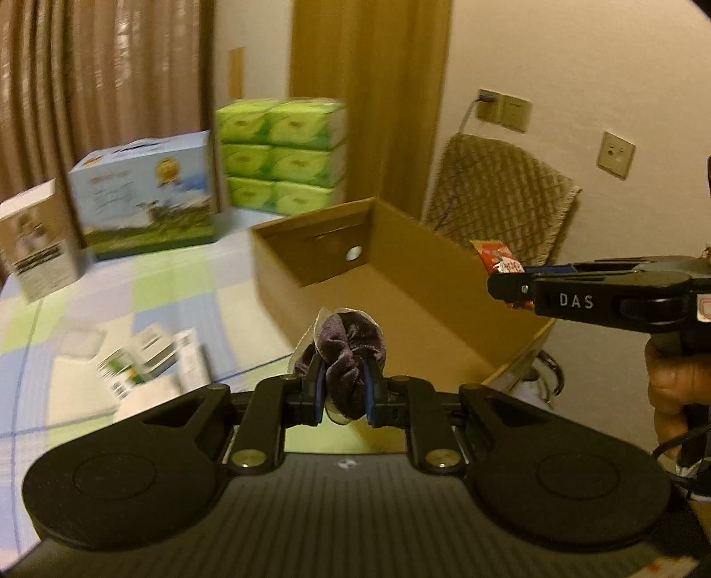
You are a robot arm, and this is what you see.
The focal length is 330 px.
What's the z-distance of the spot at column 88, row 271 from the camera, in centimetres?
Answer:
50.0 centimetres or so.
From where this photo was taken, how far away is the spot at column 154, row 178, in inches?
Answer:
Roughly 19.2 inches.
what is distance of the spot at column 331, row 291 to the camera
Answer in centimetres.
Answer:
The spot at column 331, row 291 sits about 51.5 centimetres away.
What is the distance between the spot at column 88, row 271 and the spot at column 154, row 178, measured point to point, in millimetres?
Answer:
Close to 231 millimetres.
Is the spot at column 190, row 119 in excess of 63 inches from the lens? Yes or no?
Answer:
no
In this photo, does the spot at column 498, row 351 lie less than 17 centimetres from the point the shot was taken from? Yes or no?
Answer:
no
